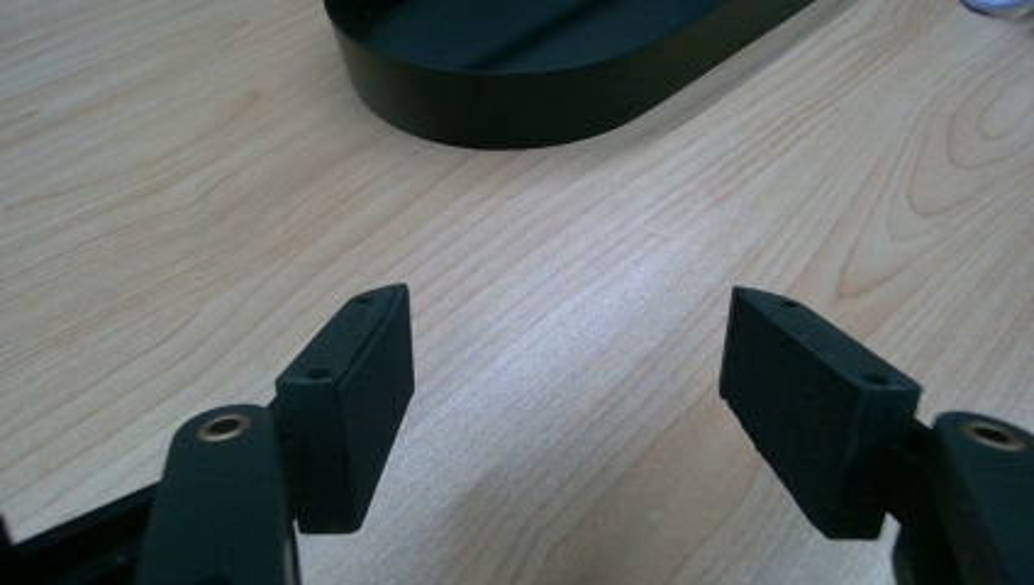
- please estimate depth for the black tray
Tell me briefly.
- Approximately 6.8 in.
